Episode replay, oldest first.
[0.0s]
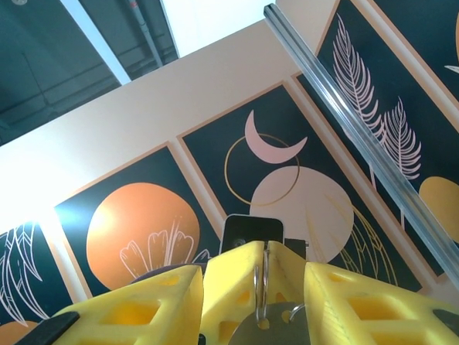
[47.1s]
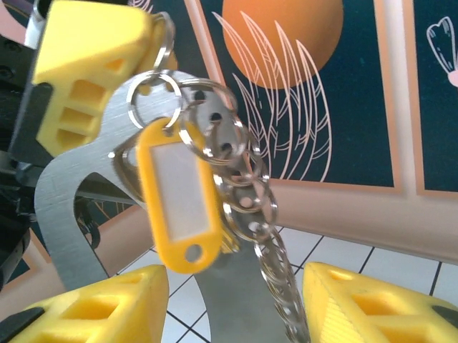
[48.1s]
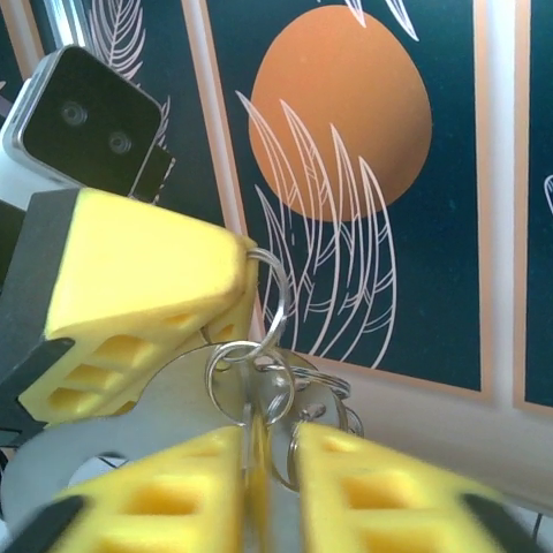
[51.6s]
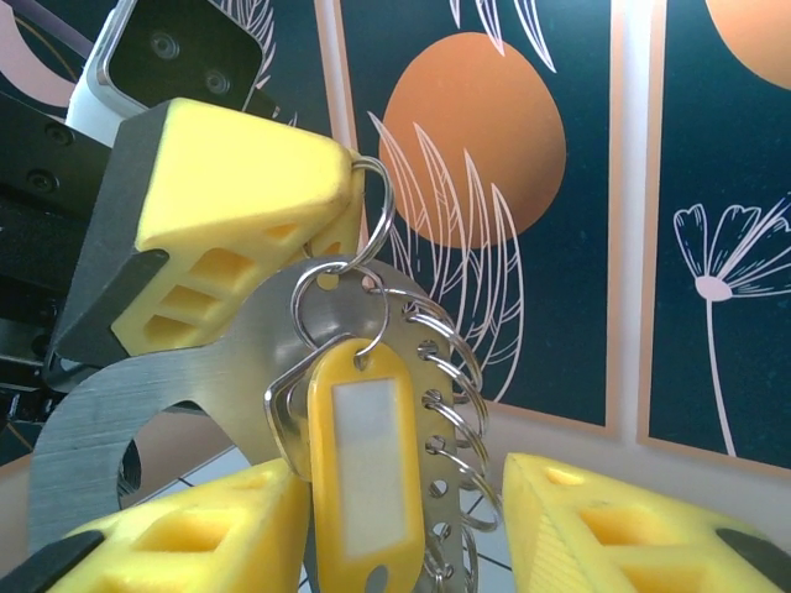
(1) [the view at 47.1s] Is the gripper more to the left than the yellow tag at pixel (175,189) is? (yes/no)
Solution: no
